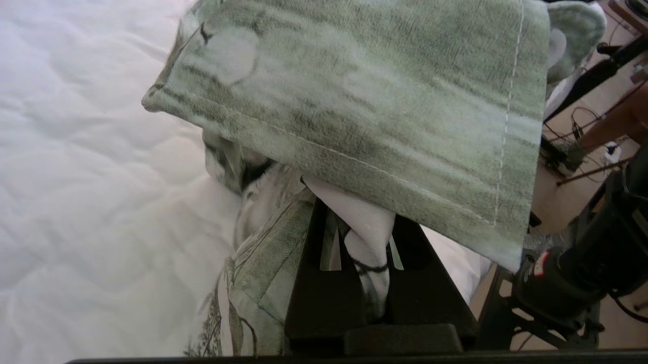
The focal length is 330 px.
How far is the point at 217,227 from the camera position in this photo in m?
0.41

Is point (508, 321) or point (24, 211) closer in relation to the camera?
point (24, 211)

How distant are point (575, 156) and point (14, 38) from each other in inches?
83.30

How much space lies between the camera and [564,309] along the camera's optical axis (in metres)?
0.45

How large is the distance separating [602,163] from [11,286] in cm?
250.0

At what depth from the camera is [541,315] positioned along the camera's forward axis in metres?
0.47

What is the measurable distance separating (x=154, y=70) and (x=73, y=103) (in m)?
0.13

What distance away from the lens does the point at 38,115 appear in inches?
15.53

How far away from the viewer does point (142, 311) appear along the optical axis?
1.128ft

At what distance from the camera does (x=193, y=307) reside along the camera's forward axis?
0.36 m

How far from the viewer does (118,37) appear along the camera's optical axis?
51.1 centimetres

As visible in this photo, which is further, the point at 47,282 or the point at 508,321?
the point at 508,321

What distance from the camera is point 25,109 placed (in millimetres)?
391

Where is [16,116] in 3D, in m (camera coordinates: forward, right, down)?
(0.382, -0.367, -0.086)

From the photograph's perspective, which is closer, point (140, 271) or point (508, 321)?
point (140, 271)

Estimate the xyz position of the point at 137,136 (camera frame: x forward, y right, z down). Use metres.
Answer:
(0.422, -0.243, -0.068)

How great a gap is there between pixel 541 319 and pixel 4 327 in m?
0.65

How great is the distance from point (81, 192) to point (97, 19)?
31.8 centimetres

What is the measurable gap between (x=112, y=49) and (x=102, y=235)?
1.020 feet

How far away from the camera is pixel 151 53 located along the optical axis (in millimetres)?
515

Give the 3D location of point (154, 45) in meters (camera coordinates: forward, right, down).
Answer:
(0.525, -0.278, -0.234)
